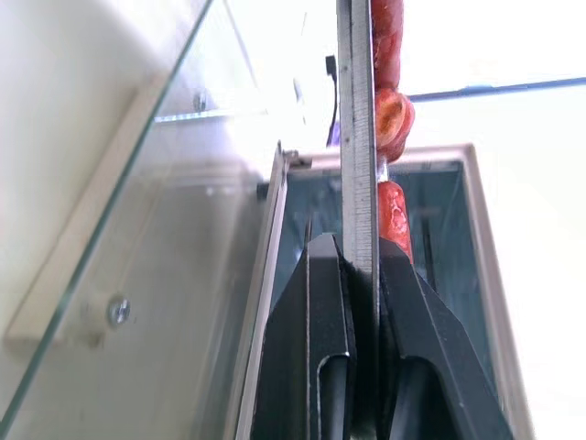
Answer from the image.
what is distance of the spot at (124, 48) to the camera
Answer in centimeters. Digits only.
19.9
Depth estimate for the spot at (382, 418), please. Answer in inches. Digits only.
2.4
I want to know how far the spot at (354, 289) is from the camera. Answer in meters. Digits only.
0.068
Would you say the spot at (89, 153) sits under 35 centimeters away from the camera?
Yep.
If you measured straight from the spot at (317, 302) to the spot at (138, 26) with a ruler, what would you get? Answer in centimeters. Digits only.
21.9
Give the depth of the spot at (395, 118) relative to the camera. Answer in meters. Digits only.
0.134
